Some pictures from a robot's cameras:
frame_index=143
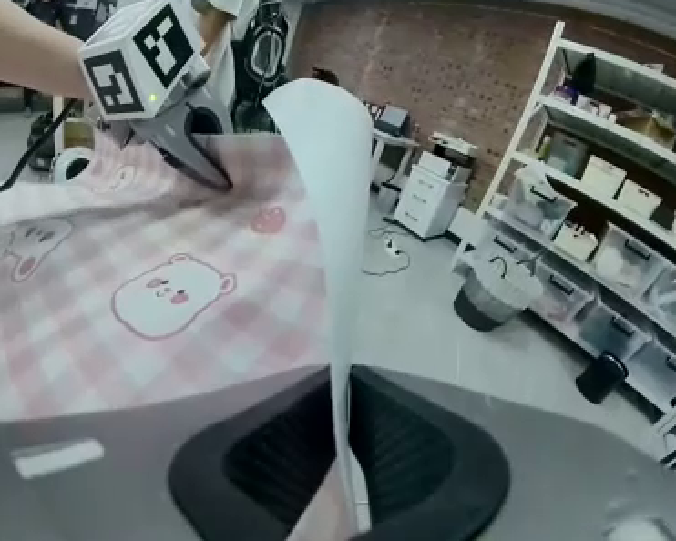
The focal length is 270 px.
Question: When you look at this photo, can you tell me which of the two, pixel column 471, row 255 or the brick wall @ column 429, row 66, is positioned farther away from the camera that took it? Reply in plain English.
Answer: Probably the brick wall @ column 429, row 66.

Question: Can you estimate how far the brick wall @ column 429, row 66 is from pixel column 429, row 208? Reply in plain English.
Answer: Around 1.72 meters.

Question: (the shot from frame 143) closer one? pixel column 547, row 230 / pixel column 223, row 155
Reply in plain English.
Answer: Going with pixel column 223, row 155.

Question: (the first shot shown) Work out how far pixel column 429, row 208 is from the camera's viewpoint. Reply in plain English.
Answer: About 2.29 meters.

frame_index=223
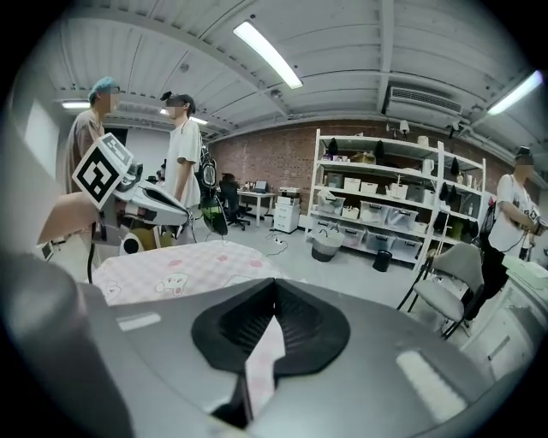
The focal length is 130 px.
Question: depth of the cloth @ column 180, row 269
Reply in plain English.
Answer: 0.31 meters, roughly.

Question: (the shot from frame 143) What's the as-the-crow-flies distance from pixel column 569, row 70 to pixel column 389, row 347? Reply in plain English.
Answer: It's about 2.48 meters.

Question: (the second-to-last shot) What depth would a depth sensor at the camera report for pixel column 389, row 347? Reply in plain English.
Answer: 1.33 meters.

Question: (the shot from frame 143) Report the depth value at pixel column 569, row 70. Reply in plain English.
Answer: Maybe 1.39 meters.

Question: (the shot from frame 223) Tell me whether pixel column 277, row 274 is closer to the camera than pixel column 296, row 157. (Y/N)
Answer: Y

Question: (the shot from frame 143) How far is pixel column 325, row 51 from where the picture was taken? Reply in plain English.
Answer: I'd estimate 3.52 meters.

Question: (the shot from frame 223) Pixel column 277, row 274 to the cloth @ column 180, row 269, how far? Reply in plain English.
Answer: Straight line: 0.29 meters.

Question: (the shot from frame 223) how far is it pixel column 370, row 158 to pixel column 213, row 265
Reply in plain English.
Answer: Approximately 2.30 meters.

